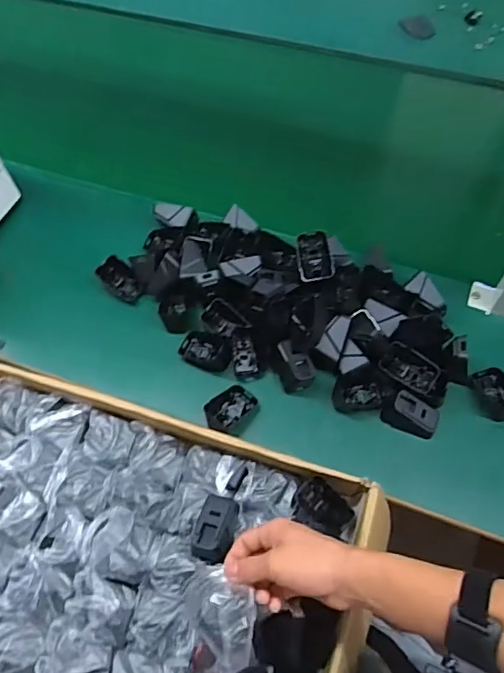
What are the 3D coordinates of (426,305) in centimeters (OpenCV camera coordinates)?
(25.2, -4.5, 75.6)

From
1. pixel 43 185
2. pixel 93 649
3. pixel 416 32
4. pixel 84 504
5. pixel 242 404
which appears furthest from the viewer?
pixel 416 32

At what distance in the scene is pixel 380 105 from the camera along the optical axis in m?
2.103

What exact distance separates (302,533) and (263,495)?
154 mm

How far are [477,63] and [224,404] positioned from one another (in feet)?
2.902

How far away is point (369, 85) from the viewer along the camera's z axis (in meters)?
2.041

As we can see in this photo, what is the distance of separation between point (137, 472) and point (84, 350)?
442mm

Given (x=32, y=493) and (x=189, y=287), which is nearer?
(x=32, y=493)

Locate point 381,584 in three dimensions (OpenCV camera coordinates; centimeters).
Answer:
(10.5, 20.2, 42.6)

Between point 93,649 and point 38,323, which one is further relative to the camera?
point 38,323

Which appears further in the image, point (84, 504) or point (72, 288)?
point (72, 288)

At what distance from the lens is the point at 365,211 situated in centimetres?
240.4

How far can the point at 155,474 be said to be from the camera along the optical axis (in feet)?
2.174

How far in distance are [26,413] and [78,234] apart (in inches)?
16.35

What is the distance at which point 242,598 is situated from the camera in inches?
18.83

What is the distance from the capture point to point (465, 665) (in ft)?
1.281

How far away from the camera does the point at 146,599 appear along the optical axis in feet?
1.959

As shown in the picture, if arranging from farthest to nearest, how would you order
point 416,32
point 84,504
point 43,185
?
1. point 416,32
2. point 43,185
3. point 84,504

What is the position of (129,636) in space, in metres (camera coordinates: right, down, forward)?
(-0.135, 0.331, 0.579)

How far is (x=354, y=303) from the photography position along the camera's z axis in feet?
2.387

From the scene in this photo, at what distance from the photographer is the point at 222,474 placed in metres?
0.653

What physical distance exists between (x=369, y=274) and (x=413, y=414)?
8.19 inches

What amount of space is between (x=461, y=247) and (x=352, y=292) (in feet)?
3.807
